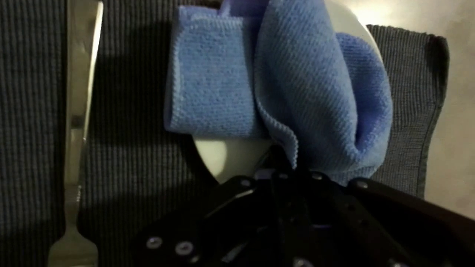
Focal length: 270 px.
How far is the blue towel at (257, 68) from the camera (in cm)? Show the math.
Actual span ≈ 12.2 cm
Edge pixels: (171, 42), (392, 110)
Apparent span = √((392 − 171)² + (110 − 42)²) = 231 px
Distance = focal length × actual span ÷ apparent span = 270 × 12.2 ÷ 231 = 14.3 cm
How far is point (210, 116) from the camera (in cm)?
14.3
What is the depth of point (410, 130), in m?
0.215
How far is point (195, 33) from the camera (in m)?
0.134
